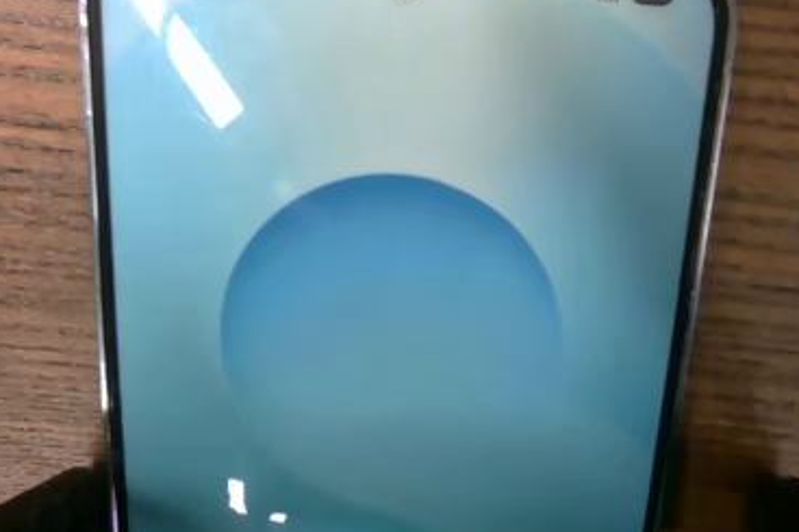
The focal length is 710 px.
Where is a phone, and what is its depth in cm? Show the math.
Pixel: (409, 107)
Edge pixels: (100, 281), (698, 281)
Size in the image = 698 - 100 = 598 px
Real size ~ 7.3 cm
Distance from the camera = focal length * real size / size in the image = 710 * 7.3 / 598 = 8.7 cm
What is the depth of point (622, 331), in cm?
8.8
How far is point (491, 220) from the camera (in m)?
0.084
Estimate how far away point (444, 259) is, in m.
0.085
